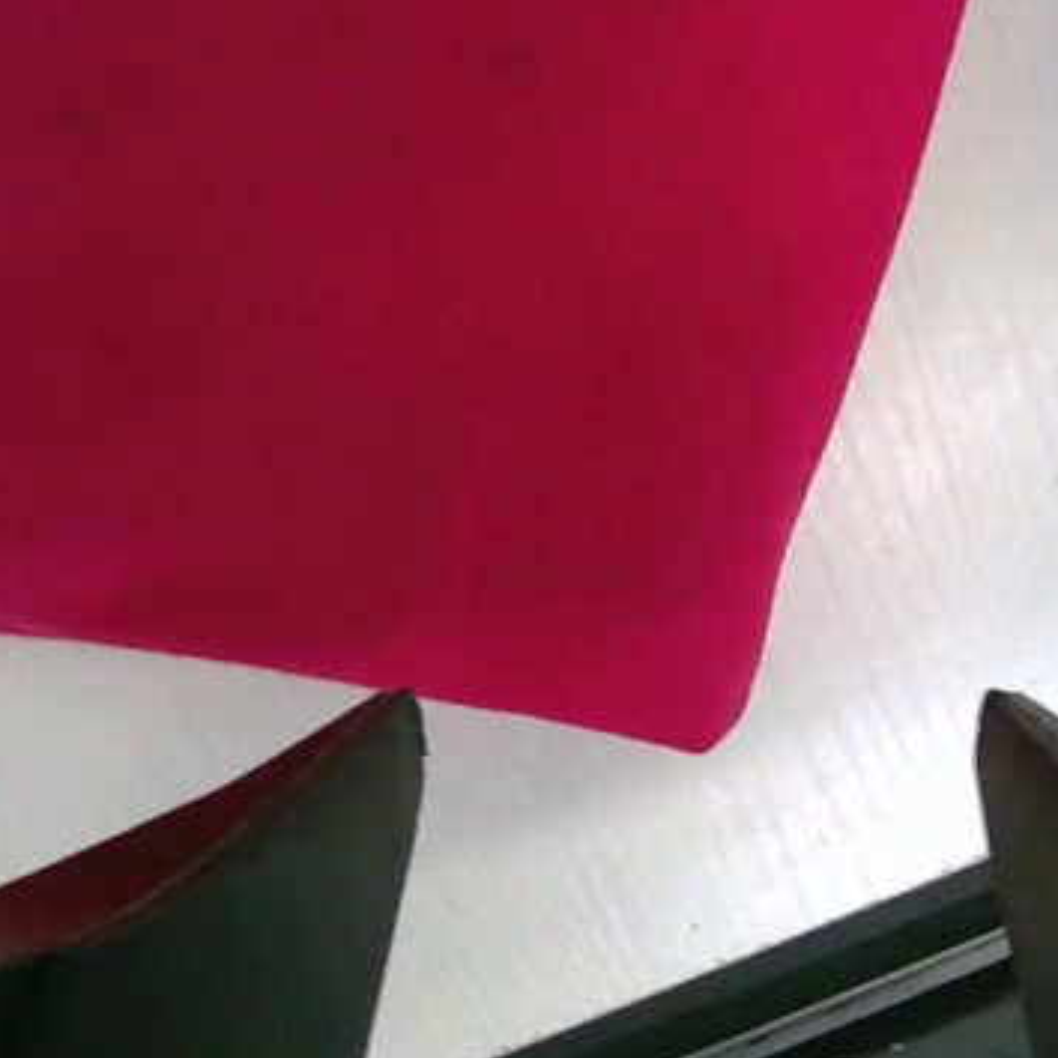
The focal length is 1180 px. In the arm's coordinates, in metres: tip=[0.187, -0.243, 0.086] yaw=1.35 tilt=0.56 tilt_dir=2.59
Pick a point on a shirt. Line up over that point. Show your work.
Shirt: at (345, 237)
Where the gripper would land: (617, 562)
Offset right in the picture ≈ -0.042 m
Offset up in the picture ≈ 0.057 m
Picture right, in the arm's axes = (cos(yaw), sin(yaw)) = (cos(1.35), sin(1.35)) = (0.219, 0.976)
Picture up, in the arm's axes = (-sin(yaw), cos(yaw)) = (-0.976, 0.219)
Move = offset right · picture right + offset up · picture up = -0.042 · (0.219, 0.976) + 0.057 · (-0.976, 0.219) = (-0.065, -0.029) m
New position = tip + move = (0.187, -0.243) + (-0.065, -0.029) = (0.122, -0.272) m
Distance to move = √((-0.065)² + (-0.029)²) = 0.071 m
Lined up before moving (within 0.02 m)? 0.071 ≥ 0.02, so no
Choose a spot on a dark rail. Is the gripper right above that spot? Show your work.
Dark rail: at (1002, 1044)
Where the gripper would land: (617, 562)
Offset right in the picture ≈ 0.088 m
Offset up in the picture ≈ -0.127 m
Picture right, in the arm's axes = (cos(yaw), sin(yaw)) = (cos(1.35), sin(1.35)) = (0.219, 0.976)
Picture up, in the arm's axes = (-sin(yaw), cos(yaw)) = (-0.976, 0.219)
Move = offset right · picture right + offset up · picture up = 0.088 · (0.219, 0.976) + (-0.127) · (-0.976, 0.219) = (0.143, 0.058) m
New position = tip + move = (0.187, -0.243) + (0.143, 0.058) = (0.330, -0.185) m
Distance to move = √(0.143² + 0.058²) = 0.154 m
Lined up (within 0.02 m)? 0.154 ≥ 0.02, so no
